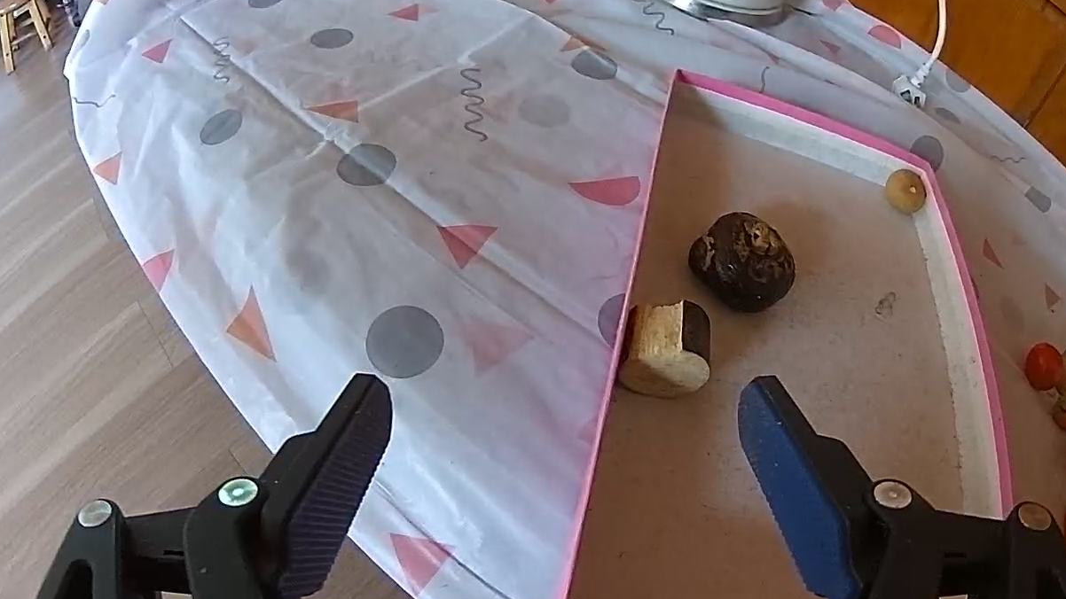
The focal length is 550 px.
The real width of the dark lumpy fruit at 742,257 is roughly 44 millimetres.
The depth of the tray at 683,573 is 157 millimetres.
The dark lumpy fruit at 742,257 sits 224 millimetres from the camera.
